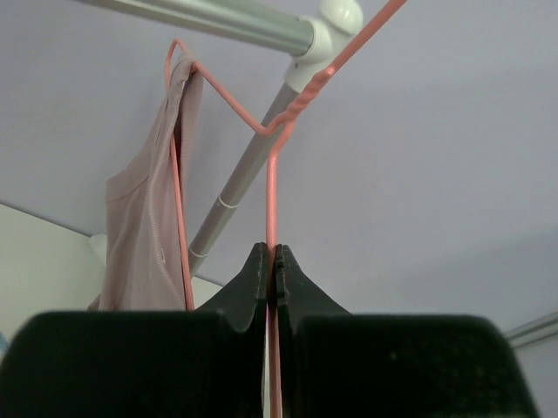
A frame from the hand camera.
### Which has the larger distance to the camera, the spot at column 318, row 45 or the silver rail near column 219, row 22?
the spot at column 318, row 45

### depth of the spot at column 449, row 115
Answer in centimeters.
about 39.5 cm

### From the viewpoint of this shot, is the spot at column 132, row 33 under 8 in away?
no

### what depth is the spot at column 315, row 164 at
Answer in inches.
about 18.1 in

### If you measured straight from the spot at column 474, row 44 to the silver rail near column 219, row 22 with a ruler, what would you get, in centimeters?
about 29.6 cm

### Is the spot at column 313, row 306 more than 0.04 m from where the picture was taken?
yes

